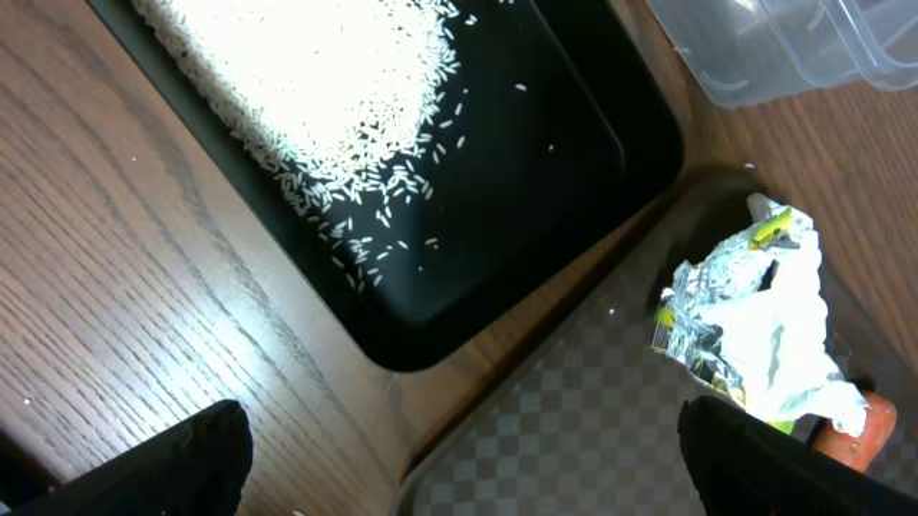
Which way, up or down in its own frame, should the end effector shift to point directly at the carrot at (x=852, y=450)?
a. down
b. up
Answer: a. down
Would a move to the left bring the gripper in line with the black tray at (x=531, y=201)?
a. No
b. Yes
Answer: a. No
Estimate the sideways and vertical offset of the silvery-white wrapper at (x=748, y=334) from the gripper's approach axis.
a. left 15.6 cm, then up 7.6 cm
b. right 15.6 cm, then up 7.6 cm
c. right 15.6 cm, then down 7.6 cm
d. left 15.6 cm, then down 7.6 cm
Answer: c. right 15.6 cm, then down 7.6 cm
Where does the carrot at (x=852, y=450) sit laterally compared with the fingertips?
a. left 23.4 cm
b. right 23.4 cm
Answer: b. right 23.4 cm
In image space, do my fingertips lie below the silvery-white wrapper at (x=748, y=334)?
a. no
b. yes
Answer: b. yes
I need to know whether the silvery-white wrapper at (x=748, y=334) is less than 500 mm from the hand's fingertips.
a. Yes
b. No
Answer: a. Yes
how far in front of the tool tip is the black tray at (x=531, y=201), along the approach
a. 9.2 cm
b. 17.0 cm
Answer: b. 17.0 cm
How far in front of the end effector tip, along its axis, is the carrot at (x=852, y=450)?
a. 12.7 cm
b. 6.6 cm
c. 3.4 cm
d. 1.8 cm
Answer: a. 12.7 cm
